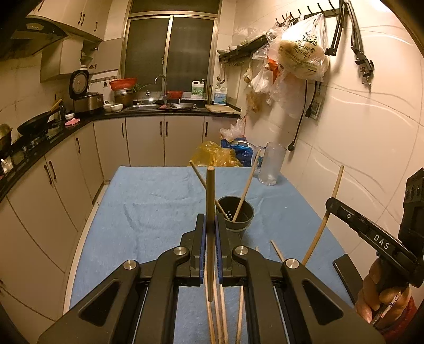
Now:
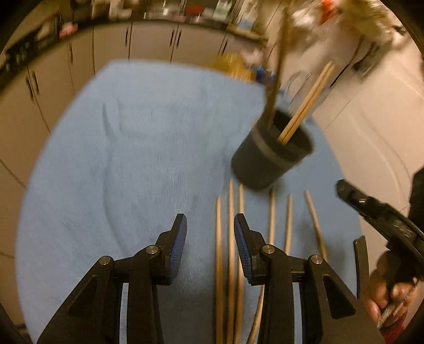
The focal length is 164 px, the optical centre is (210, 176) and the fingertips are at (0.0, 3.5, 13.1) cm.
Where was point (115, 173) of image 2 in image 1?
[142, 250]
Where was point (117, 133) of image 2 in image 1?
[138, 225]
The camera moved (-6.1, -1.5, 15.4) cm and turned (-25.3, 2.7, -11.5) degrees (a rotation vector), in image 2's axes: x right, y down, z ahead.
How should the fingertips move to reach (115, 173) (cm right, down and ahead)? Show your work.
Same point in image 1: (142, 250)
Lens distortion: too large to triangulate
Depth ≈ 18.2 cm
Right of the camera ≈ -12.1 cm
Down from the camera ≈ -0.3 cm
Offset = (right, down, depth) - fingertips = (-12.1, -0.3, 18.2) - (0.0, 3.5, 13.1) = (-12.1, -3.8, 5.1) cm
Between the fingers? no
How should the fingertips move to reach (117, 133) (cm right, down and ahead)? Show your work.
Same point in image 1: (138, 225)
Lens distortion: too large to triangulate
Depth ≈ 21.3 cm
Right of the camera ≈ -14.1 cm
Down from the camera ≈ -6.5 cm
Offset = (right, down, depth) - fingertips = (-14.1, -6.5, 21.3) - (0.0, 3.5, 13.1) = (-14.1, -10.0, 8.2) cm
Between the fingers? no
